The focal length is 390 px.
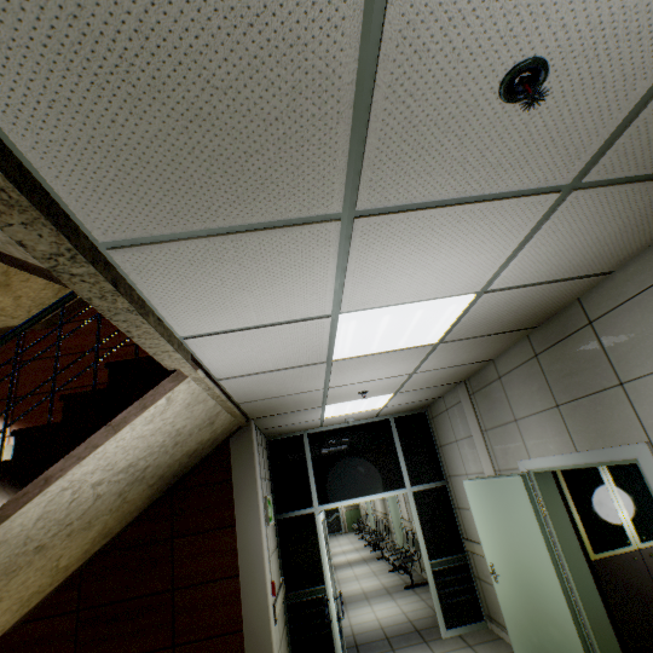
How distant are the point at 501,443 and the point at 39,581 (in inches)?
197

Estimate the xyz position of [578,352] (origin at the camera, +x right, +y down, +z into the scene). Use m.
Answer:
(2.08, 0.20, 3.20)

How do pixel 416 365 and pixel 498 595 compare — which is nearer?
pixel 416 365

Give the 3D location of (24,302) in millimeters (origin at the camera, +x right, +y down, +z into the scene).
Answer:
(-3859, -316, 4939)

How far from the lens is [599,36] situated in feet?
3.41

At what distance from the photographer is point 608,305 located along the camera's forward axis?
111 inches

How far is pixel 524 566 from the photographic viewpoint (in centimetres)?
442

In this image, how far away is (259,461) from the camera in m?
5.48

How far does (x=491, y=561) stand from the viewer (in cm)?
509

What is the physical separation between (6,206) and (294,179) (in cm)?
87

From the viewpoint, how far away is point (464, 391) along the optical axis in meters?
5.45

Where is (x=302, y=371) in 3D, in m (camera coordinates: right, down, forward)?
(-0.22, 0.40, 3.58)

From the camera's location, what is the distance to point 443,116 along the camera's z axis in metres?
1.20

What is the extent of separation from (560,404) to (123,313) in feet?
11.8

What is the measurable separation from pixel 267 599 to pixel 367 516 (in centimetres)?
1497

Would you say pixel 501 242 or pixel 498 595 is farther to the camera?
pixel 498 595

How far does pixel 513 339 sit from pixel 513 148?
2853mm

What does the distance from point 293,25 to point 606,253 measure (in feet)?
7.77

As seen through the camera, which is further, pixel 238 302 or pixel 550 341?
pixel 550 341

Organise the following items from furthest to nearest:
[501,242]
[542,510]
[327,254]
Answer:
[542,510] → [501,242] → [327,254]

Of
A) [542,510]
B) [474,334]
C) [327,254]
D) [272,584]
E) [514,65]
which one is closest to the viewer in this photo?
[514,65]

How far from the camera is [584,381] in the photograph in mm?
3196

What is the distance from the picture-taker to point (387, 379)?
448 centimetres
